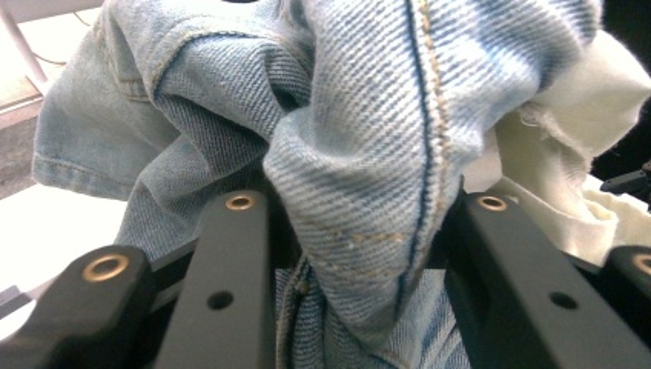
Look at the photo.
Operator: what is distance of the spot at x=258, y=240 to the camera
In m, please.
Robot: Maybe 0.07 m.
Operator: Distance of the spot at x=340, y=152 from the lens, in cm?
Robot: The camera is 7 cm from the spot at x=340, y=152.
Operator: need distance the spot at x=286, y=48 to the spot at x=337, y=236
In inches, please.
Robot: Somewhere around 2 in.
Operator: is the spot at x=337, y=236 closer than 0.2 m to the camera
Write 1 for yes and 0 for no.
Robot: 1
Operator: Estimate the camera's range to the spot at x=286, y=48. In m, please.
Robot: The depth is 0.08 m.
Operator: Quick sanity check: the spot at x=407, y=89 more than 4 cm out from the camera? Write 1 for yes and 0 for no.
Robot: 1
